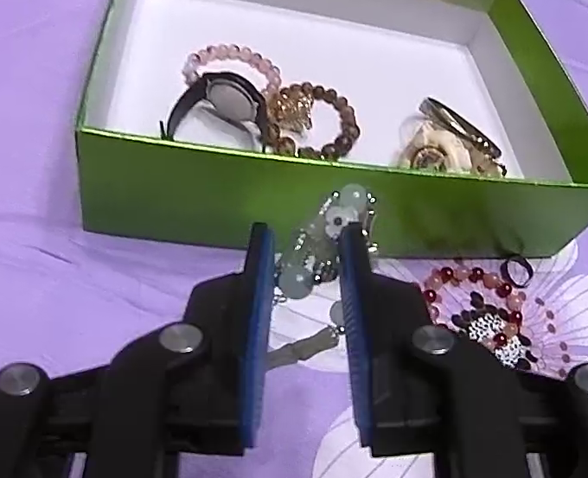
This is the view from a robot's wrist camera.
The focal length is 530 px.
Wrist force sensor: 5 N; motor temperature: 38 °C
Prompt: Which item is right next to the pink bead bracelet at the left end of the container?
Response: The black-strapped watch

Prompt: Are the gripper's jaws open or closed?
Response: The gripper is open, with a gap between its two jaws.

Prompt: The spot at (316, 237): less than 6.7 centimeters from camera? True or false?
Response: False

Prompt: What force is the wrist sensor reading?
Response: 5 N

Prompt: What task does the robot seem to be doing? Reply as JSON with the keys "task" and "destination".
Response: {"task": "putting jewelry away", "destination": "box"}

